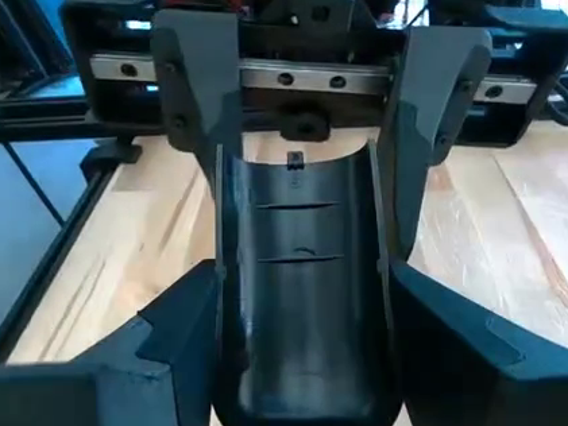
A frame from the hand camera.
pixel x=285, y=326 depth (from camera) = 9.5 cm
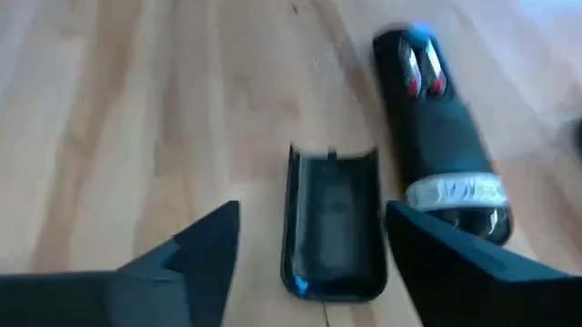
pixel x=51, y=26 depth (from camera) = 20.5 cm
